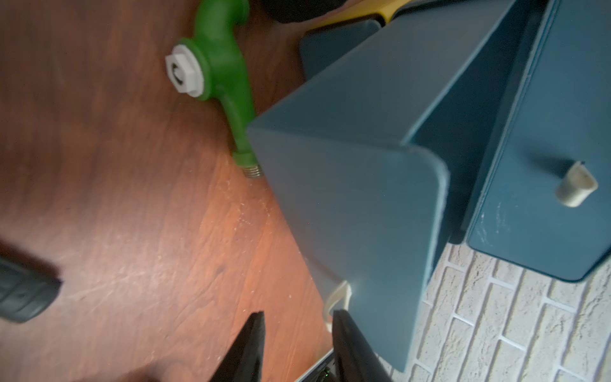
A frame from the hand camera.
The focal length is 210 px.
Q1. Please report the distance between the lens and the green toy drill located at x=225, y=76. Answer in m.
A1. ~0.12m

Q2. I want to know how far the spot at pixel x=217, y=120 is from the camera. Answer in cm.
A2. ~15cm

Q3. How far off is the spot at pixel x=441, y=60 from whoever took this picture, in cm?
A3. ~7cm

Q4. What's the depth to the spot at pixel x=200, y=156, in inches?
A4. ~6in

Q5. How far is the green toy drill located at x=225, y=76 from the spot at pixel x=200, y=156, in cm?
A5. ~5cm

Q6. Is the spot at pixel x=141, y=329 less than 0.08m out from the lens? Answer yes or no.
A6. No

